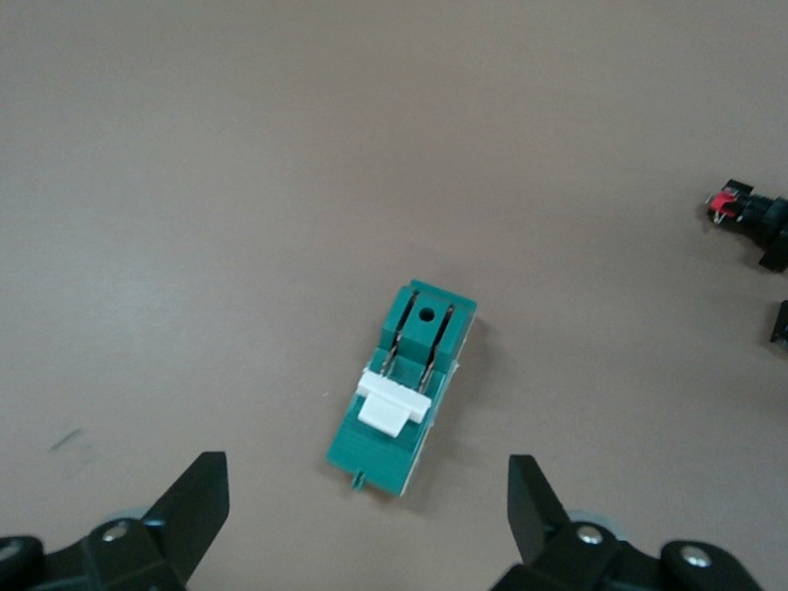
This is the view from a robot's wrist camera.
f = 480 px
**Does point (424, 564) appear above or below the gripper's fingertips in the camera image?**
Below.

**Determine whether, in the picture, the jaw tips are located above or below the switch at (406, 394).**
Below.

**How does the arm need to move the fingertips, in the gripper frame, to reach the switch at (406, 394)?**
Right by 0.6in, up by 0.2in and forward by 3.3in.

